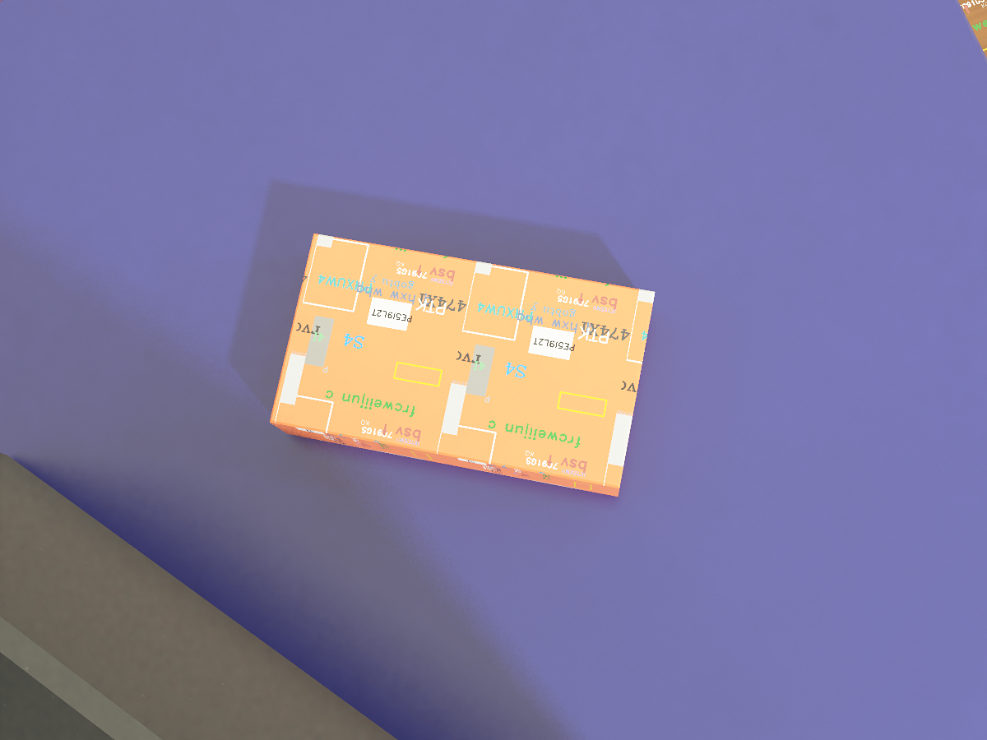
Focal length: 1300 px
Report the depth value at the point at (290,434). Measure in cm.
54.6
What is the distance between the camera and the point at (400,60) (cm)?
57.7
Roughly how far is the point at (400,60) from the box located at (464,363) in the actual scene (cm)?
15.2
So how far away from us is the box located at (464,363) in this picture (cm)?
51.5
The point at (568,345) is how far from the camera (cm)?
51.3
